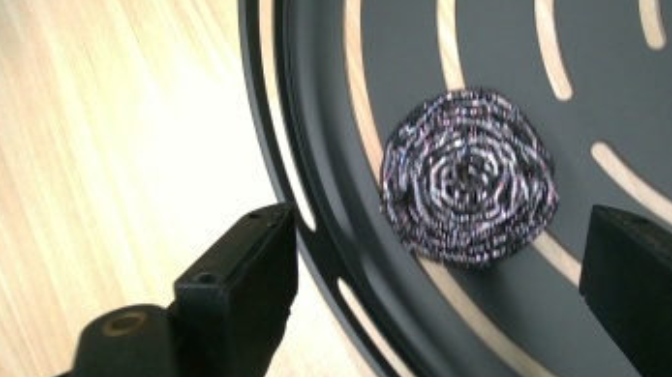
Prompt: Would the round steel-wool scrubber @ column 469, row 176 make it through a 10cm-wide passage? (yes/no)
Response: yes

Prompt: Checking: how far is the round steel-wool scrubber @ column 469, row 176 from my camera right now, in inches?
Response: 5.1in

